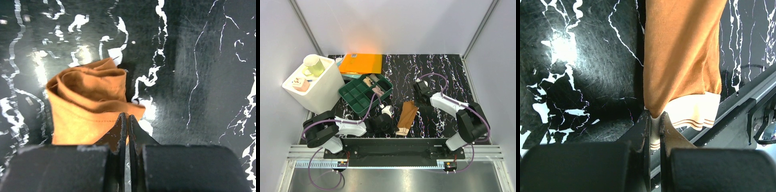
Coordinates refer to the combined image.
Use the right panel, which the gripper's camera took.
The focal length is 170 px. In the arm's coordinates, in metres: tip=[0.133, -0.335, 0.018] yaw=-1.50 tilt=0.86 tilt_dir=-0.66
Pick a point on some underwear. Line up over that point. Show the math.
Underwear: pixel (684, 53)
Spot straight below the gripper: (649, 112)
Gap right in the picture ~ 0.013 m
Gap up in the picture ~ 0.054 m
Picture right, in the arm's axes = (cos(yaw), sin(yaw)) = (cos(-1.50), sin(-1.50)) = (0.071, -0.997)
Picture up, in the arm's axes = (-sin(yaw), cos(yaw)) = (0.997, 0.071)
Move = gap right * picture right + gap up * picture up = 0.013 * (0.071, -0.997) + 0.054 * (0.997, 0.071) = (0.055, -0.009) m
New position = tip + move = (0.133, -0.335) + (0.055, -0.009) = (0.188, -0.344) m
Length of the move = sqrt(0.055**2 + (-0.009)**2) = 0.056 m
Already lined up (within 0.02 m)? 0.056 >= 0.02, so no
